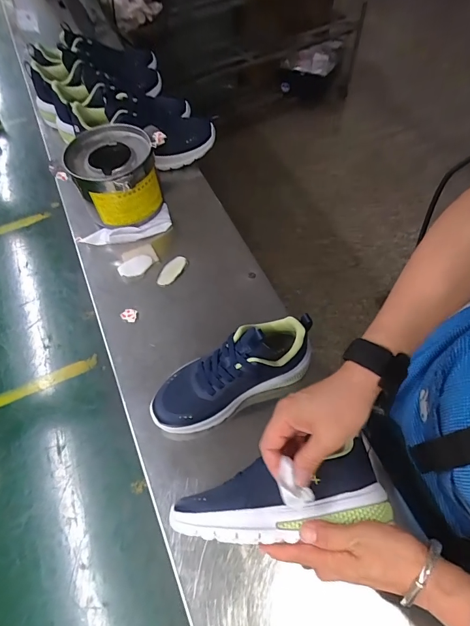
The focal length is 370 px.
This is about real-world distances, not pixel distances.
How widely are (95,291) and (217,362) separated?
269mm

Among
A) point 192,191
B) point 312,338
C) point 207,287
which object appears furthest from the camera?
point 312,338

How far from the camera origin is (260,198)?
5.326 ft

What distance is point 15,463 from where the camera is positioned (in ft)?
1.61

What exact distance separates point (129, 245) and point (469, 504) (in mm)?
578

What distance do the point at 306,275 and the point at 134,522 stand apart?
1.12 meters

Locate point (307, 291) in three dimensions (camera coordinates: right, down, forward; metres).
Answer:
(0.275, -0.080, 1.407)

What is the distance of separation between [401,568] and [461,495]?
0.451 ft

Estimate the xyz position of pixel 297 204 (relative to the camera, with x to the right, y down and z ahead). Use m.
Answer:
(0.282, -0.487, 1.669)

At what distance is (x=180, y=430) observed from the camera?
0.46m

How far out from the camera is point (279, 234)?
4.953ft

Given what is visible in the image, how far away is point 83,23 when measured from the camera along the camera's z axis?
966mm

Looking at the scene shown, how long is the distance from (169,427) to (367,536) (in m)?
0.24

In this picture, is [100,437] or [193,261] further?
[193,261]

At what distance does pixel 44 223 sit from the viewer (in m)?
0.71

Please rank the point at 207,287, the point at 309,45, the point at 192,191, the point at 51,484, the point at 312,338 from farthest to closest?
the point at 309,45
the point at 312,338
the point at 192,191
the point at 207,287
the point at 51,484

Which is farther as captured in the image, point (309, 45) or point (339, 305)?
point (309, 45)

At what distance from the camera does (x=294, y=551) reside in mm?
337

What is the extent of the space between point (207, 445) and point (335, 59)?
2.16m

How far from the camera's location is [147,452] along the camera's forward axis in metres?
0.47

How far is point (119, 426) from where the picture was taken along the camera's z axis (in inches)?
20.09

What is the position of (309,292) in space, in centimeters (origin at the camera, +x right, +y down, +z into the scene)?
(28.2, -7.7, 140.5)

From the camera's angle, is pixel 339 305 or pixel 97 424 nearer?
pixel 97 424
